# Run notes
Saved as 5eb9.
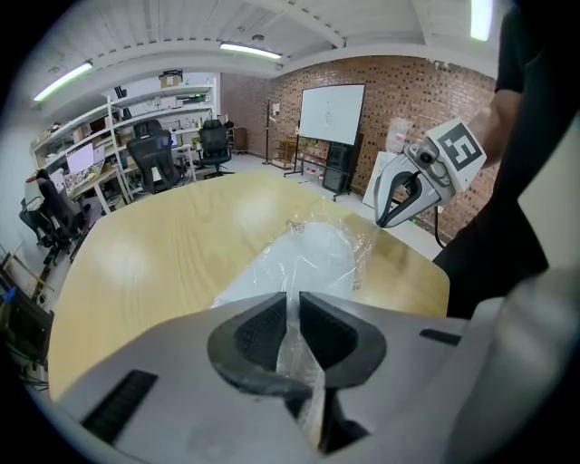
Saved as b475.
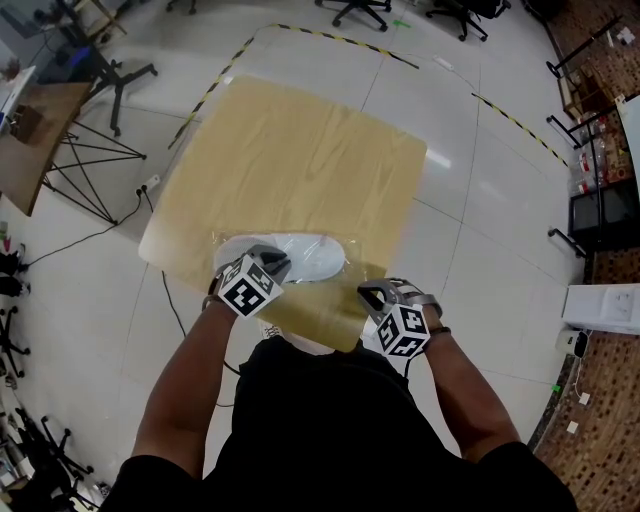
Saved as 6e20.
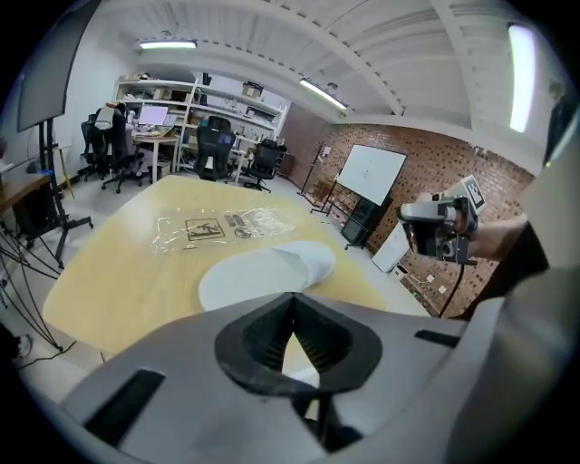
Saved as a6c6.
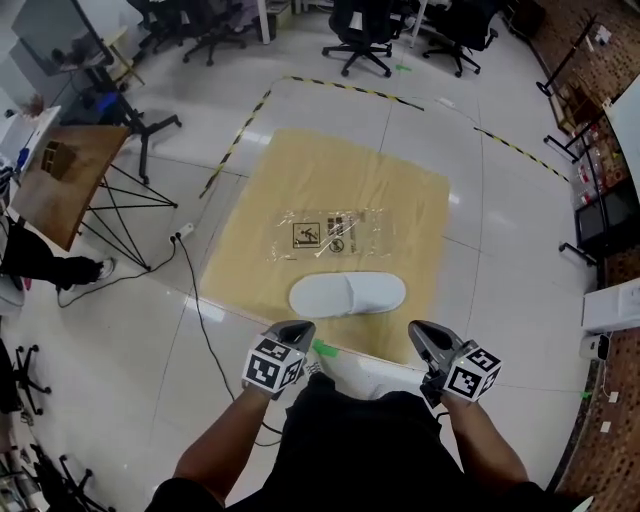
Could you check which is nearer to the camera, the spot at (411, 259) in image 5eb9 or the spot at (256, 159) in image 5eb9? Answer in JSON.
{"value": "spot at (411, 259) in image 5eb9"}

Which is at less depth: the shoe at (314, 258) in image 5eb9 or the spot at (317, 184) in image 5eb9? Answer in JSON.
{"value": "shoe at (314, 258) in image 5eb9"}

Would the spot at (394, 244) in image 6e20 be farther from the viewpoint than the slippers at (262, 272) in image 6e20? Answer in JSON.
{"value": true}

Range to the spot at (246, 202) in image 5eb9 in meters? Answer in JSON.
{"value_m": 0.280}

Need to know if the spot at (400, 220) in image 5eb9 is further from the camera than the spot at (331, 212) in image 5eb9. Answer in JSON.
{"value": false}

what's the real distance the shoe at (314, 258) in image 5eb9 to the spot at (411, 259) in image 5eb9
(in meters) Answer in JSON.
{"value_m": 0.166}

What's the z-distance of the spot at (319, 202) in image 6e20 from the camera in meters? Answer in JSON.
{"value_m": 3.503}

